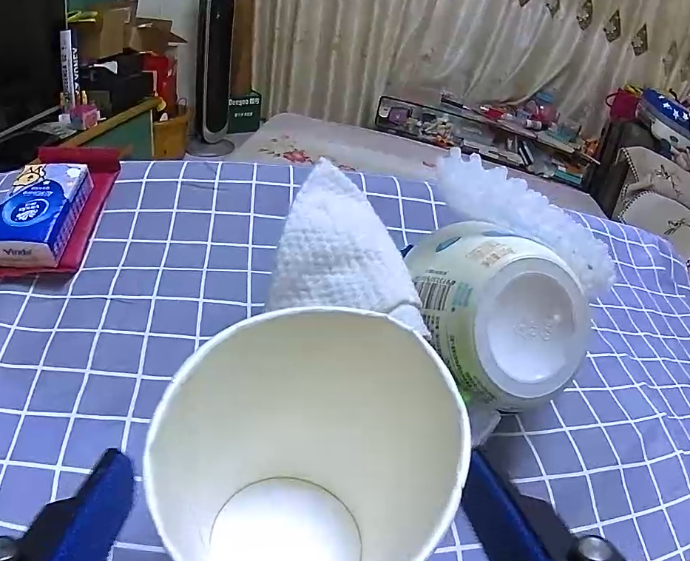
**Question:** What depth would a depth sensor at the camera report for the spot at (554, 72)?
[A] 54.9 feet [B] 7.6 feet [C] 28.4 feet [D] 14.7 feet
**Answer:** [B]

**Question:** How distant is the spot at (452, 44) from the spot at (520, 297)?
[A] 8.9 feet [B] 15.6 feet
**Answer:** [A]

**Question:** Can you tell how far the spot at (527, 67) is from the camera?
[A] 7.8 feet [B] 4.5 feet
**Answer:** [A]

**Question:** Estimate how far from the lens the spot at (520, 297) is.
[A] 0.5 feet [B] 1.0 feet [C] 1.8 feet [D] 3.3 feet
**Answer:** [A]

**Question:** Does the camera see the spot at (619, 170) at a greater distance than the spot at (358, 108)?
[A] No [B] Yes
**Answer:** [A]

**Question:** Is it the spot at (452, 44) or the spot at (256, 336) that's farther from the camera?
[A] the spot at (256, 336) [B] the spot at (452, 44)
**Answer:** [B]

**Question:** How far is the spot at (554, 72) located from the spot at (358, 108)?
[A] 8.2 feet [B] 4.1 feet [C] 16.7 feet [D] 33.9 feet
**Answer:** [B]

